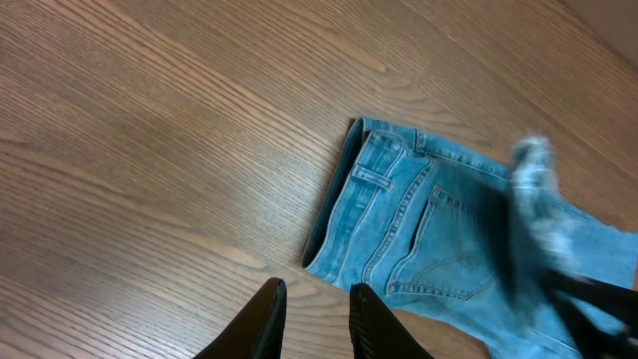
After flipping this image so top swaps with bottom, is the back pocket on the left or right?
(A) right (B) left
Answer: A
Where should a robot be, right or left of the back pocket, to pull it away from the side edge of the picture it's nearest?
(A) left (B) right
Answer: A
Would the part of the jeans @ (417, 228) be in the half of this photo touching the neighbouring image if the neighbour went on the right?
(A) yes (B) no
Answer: A
